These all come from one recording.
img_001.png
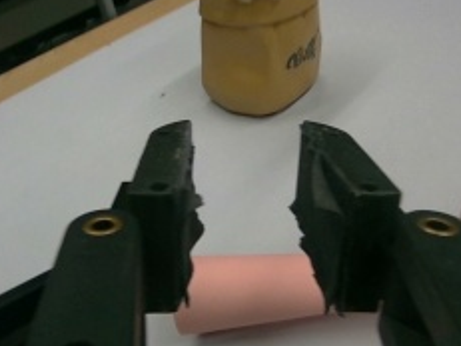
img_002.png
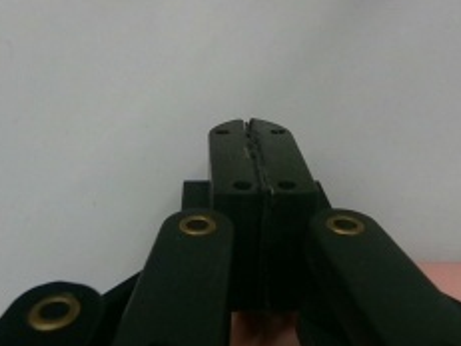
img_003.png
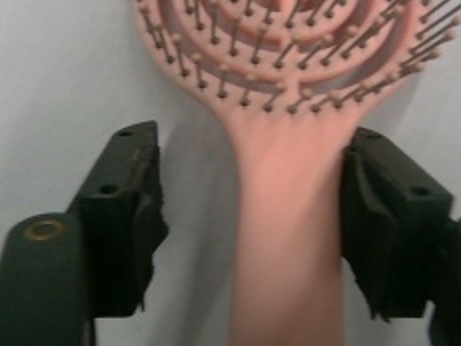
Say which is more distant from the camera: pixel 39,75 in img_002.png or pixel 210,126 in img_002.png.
Pixel 39,75 in img_002.png is more distant.
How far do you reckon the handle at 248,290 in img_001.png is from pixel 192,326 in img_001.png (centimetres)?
I'd say 2.5 cm.
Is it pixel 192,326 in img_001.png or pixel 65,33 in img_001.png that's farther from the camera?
Pixel 65,33 in img_001.png is more distant.
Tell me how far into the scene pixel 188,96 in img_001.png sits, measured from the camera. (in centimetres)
31.5 cm.
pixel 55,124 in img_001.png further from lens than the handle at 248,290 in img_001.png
Yes.
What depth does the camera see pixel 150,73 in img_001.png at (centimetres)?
I'd say 35.3 cm.
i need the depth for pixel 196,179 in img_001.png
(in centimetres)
About 24.6 cm from the camera.
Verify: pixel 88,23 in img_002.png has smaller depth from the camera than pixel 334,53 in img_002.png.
No.
